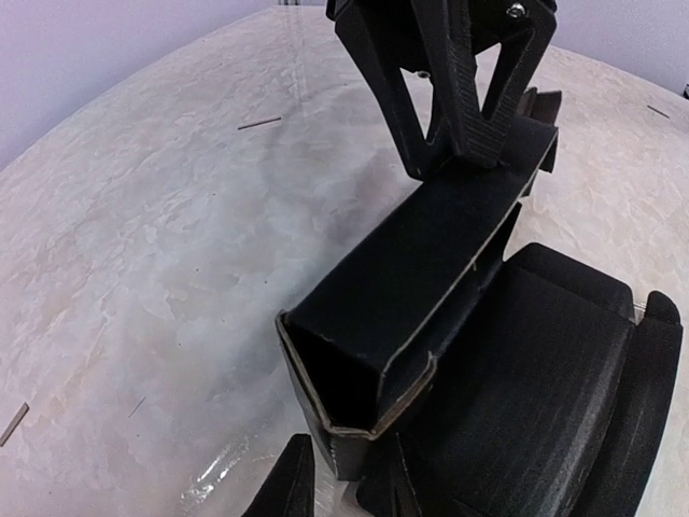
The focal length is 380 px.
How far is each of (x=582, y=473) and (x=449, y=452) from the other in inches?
2.15

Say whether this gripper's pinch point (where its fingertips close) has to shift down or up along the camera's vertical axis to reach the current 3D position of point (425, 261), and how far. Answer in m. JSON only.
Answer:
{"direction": "up", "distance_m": 0.050}

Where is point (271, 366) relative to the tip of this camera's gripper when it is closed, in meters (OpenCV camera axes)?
(-0.033, -0.005, 0.062)

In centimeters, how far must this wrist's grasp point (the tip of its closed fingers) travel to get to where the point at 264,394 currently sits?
6.4

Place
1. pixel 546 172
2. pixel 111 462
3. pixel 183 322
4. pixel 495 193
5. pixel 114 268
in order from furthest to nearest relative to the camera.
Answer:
pixel 546 172, pixel 114 268, pixel 183 322, pixel 111 462, pixel 495 193

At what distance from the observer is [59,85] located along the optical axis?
0.337m

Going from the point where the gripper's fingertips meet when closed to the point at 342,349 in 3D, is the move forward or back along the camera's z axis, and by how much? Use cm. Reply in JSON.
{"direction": "back", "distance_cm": 2.3}

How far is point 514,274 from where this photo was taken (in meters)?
0.166

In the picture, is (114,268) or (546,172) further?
(546,172)

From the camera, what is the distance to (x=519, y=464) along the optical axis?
0.111 metres

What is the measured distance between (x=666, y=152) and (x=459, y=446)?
0.339 meters

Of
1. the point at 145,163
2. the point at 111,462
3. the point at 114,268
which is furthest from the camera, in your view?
the point at 145,163

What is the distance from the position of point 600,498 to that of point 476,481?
0.174 feet

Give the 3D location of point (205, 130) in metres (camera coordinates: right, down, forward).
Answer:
(-0.115, -0.105, 0.285)

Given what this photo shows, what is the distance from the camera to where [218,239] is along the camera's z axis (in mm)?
205

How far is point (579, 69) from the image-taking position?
0.368 meters

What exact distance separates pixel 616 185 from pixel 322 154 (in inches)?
8.43

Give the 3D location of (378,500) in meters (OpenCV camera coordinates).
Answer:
(0.011, 0.083, 0.113)

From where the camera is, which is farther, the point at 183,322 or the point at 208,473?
the point at 183,322

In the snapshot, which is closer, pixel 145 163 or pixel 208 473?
pixel 208 473

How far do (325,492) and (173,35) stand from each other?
0.595 m

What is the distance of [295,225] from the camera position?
0.208 m

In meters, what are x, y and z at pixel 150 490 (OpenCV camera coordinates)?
(-0.078, 0.093, 0.119)

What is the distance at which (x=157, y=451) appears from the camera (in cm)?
13.0

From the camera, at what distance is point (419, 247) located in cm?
9.0

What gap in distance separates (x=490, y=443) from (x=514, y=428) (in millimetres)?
11

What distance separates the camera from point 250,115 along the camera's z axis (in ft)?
0.965
